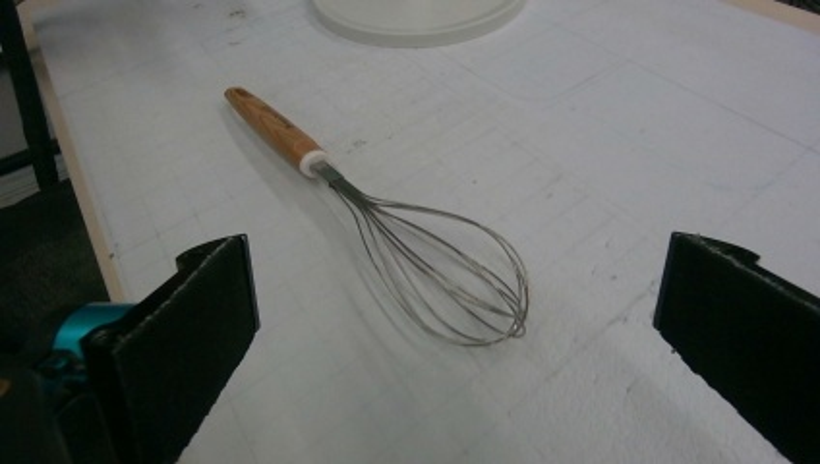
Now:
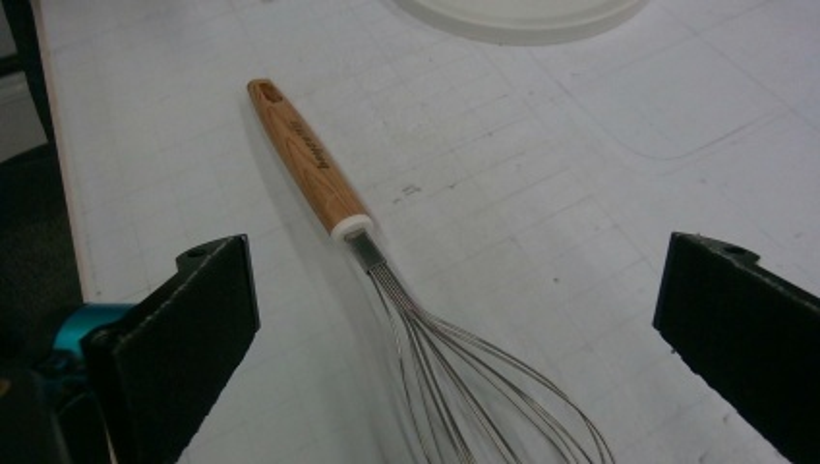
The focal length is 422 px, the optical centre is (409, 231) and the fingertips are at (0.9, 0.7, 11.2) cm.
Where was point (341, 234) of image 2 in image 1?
[307, 164]
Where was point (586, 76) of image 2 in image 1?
[482, 59]
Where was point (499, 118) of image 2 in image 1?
[420, 92]
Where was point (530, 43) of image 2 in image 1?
[438, 44]
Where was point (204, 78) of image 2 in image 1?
[188, 97]
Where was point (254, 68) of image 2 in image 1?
[228, 85]
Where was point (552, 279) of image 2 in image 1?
[471, 181]
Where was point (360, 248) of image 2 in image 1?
[323, 172]
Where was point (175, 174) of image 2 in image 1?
[172, 160]
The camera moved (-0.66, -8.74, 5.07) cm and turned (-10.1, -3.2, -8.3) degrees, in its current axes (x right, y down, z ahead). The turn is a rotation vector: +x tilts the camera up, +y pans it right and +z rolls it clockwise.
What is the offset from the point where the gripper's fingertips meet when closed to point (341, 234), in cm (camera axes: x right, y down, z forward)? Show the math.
In image 1: (307, 164)
Lens distortion: small
Corrected for the turn = (307, 164) rotated by (10.1, 3.2, 8.3) degrees = (344, 73)
Parallax in y = 73 − 234 = -161 px
Pixels from centre = 73 − 231 = -158 px
Depth = (focal length × move down − pixels from centre × move ahead) / parallax = (422 × (-8.74) − (-158) × 5.07) / (-161) = (-3688.28 − (-801.06)) / (-161) = -2887.22 / (-161) = 17.9 cm
Right of the camera = (x − centre x) × depth / focal length = (341 − 409) × 17.9 / 422 = -2.9 cm
Down from the camera = (y − centre y) × depth / focal length = (234 − 231) × 17.9 / 422 = 0.1 cm
From the fingertips = (right, down, depth) − fingertips = (-2.9, 0.1, 17.9) − (0.9, 0.7, 11.2) = (-3.8, -0.6, 6.7) cm
Would closing now pinch that exact spot? no
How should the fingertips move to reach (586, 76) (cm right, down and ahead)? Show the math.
In image 1: (482, 59)
Lens distortion: small
Corrected for the turn = (482, 59) rotated by (10.1, 3.2, 8.3) degrees = (547, -22)
Parallax in y = -22 − 76 = -98 px
Pixels from centre = -22 − 231 = -253 px
Depth = (focal length × move down − pixels from centre × move ahead) / parallax = (422 × (-8.74) − (-253) × 5.07) / (-98) = (-3688.28 − (-1282.71)) / (-98) = -2405.57 / (-98) = 24.5 cm
Right of the camera = (x − centre x) × depth / focal length = (586 − 409) × 24.5 / 422 = 10.3 cm
Down from the camera = (y − centre y) × depth / focal length = (76 − 231) × 24.5 / 422 = -9.0 cm
From the fingertips = (right, down, depth) − fingertips = (10.3, -9.0, 24.5) − (0.9, 0.7, 11.2) = (9.4, -9.7, 13.3) cm
Would closing now pinch that exact spot? no
